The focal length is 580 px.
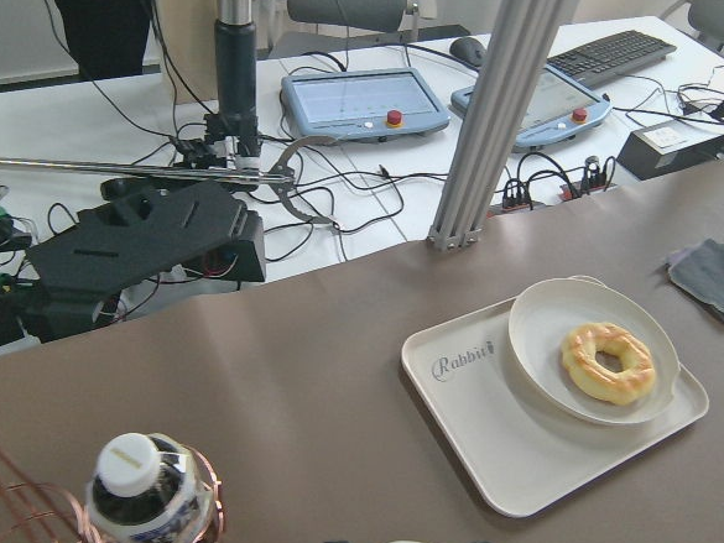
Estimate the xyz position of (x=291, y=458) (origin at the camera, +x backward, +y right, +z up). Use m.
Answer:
(-0.552, -0.067, -0.178)

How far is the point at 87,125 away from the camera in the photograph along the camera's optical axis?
1024 mm

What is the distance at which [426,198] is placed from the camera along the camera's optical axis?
0.999 metres

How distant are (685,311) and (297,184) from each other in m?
0.615

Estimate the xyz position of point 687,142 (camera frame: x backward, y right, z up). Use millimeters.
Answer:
(-1098, 627, 248)

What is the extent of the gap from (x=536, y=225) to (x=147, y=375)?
55.0 cm

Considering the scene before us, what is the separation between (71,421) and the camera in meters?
0.549

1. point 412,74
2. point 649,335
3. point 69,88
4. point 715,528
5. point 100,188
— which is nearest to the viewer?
point 715,528

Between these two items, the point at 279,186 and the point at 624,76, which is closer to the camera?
the point at 279,186

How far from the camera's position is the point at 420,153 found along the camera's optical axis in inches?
42.66

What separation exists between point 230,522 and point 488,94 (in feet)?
1.585

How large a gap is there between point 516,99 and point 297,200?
442 millimetres

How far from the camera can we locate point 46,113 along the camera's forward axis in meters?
1.035

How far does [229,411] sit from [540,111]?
0.918m

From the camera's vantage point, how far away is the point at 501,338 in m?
0.674

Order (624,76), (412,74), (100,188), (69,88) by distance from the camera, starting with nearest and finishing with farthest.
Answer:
(100,188)
(69,88)
(412,74)
(624,76)

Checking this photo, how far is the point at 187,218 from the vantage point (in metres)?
0.717

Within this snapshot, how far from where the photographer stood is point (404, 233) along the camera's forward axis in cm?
93.2

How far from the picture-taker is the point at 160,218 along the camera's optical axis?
2.339 feet

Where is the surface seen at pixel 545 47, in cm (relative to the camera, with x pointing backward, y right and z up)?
(-56.9, 18.2, 22.3)

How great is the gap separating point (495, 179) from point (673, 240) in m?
0.332

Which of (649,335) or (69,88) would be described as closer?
(649,335)

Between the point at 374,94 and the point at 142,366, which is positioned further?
the point at 374,94
